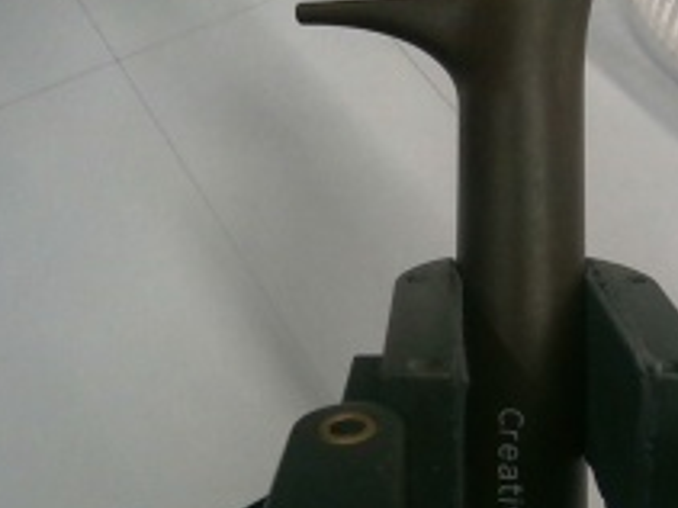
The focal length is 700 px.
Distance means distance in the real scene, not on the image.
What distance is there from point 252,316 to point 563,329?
149 millimetres

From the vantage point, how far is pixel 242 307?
220 mm

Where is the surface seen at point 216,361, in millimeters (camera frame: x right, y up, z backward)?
(-35, -32, -211)

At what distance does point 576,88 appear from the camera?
0.083 metres

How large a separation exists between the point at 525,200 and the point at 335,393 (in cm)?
13.4

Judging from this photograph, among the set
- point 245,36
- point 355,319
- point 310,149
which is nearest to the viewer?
point 355,319

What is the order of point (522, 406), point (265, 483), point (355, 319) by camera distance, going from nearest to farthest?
point (522, 406) < point (265, 483) < point (355, 319)

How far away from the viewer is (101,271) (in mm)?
230

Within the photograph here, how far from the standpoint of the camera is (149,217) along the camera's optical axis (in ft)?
0.785

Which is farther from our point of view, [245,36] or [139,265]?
[245,36]

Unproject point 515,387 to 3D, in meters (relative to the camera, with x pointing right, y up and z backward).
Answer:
(0.020, -0.015, -0.077)

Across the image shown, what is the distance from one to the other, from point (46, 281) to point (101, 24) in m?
0.111

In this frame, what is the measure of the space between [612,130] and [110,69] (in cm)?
18.4

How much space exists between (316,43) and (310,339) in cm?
12.3

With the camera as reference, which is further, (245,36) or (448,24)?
(245,36)

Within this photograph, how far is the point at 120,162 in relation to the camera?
0.252m

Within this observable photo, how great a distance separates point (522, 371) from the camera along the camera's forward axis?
0.077 metres

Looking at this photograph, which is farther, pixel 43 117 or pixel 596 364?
pixel 43 117

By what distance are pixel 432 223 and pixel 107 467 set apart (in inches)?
4.68

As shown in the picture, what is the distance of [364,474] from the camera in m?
0.060

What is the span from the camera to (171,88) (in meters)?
0.267

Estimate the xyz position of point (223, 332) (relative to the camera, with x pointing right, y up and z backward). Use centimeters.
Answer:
(-3.3, -2.4, -21.6)

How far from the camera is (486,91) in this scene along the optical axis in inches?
3.31
